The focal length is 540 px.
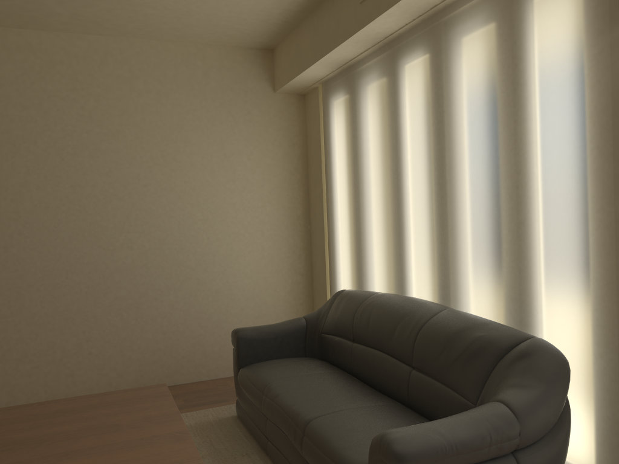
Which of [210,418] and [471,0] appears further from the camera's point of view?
[210,418]

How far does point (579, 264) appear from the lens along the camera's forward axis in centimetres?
230

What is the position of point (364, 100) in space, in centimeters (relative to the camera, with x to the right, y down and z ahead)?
(41, -98, 399)

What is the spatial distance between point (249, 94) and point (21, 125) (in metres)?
1.91

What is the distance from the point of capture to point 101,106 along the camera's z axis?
14.6 feet

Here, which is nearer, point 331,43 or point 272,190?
point 331,43

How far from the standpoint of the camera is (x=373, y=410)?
2.61 metres

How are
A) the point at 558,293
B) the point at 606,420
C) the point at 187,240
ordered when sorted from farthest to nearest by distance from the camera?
1. the point at 187,240
2. the point at 558,293
3. the point at 606,420

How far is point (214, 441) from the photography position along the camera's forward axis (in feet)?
11.3

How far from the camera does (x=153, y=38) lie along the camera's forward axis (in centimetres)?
456

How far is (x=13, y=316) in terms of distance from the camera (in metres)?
4.23

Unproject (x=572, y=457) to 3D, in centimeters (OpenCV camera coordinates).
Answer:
(117, 100, 238)

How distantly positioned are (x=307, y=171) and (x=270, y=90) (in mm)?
826

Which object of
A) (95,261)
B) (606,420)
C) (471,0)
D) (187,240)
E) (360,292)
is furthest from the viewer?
(187,240)

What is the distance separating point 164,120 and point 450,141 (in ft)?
8.66

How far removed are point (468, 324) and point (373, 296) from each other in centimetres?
93

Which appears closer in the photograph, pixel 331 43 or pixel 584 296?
pixel 584 296

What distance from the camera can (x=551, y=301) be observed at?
244 cm

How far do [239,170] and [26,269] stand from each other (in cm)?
193

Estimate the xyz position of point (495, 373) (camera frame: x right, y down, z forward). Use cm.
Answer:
(79, 60, 228)

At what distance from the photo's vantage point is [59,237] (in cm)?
435

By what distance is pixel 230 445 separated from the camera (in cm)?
338

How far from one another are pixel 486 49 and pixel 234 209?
276 cm
